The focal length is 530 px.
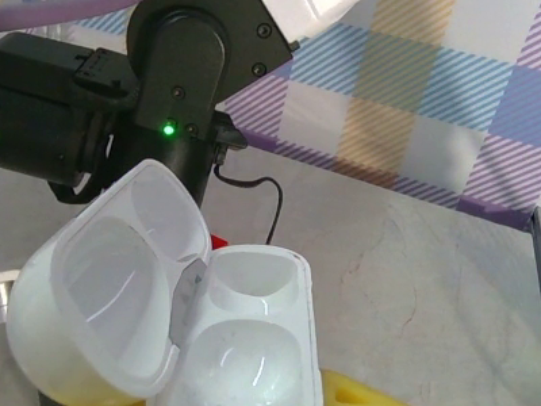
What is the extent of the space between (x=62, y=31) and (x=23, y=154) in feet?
2.084

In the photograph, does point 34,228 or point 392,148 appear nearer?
point 34,228

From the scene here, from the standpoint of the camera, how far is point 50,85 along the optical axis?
248 mm

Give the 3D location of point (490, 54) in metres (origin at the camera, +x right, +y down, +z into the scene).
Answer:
(0.258, -0.175, 0.644)

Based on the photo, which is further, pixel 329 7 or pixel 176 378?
pixel 329 7

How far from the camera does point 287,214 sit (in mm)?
576

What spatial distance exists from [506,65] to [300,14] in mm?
497

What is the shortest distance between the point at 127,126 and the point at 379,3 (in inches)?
19.04

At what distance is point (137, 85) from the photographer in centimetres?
25.5

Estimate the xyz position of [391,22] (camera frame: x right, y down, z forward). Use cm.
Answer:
(14.7, -22.1, 66.3)

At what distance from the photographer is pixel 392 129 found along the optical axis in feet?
2.356

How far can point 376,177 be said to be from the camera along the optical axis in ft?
2.472

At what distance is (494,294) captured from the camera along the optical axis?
20.49 inches

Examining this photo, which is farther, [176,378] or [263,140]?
[263,140]

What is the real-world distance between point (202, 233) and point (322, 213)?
497 mm

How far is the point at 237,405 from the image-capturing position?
0.203 ft

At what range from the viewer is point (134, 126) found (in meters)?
0.267

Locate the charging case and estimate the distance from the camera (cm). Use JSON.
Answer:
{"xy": [237, 385], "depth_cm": 6.5}
